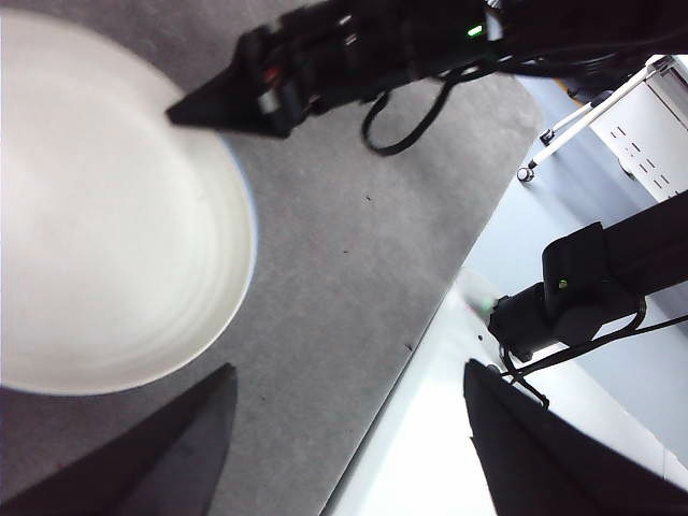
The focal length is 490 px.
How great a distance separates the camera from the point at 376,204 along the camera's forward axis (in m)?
0.51

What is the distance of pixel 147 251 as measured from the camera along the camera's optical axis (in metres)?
0.30

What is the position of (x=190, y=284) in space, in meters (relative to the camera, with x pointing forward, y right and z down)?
(0.313, -0.103, 0.017)

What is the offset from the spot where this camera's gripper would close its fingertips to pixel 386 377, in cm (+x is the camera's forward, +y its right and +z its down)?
(29.1, 2.8, 7.2)

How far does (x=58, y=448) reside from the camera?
0.885 ft

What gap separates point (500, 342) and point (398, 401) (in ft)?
0.49

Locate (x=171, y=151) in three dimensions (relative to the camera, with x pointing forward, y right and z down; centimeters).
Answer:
(32.3, -11.9, -7.1)

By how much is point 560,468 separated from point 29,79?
320 mm

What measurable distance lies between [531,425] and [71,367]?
0.817ft

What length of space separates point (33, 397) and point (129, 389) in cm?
4.9

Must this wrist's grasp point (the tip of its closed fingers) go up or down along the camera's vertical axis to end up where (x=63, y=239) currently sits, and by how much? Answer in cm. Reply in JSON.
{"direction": "up", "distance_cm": 4.1}

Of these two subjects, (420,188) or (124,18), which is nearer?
(124,18)

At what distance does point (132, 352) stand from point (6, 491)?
0.09 meters

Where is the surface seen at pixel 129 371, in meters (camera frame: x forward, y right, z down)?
(0.266, -0.120, 0.061)

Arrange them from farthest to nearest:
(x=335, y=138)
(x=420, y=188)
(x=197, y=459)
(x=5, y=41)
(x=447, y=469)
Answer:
(x=420, y=188) > (x=335, y=138) > (x=447, y=469) > (x=5, y=41) > (x=197, y=459)

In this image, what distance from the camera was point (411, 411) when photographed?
41.2cm

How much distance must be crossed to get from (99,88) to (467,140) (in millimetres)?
488

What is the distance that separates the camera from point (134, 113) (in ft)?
1.02

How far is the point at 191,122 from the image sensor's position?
1.004 feet

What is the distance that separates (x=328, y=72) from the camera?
0.29 m

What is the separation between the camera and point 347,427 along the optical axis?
373mm

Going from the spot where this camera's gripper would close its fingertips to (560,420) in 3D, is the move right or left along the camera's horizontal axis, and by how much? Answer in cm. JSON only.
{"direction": "right", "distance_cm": 3.7}

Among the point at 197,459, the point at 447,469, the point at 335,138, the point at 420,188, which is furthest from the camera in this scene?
the point at 420,188

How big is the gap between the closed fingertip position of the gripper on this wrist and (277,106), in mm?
215

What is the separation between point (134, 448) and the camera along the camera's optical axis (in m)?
0.08

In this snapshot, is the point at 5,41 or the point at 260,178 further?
the point at 260,178

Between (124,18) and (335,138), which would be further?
(335,138)
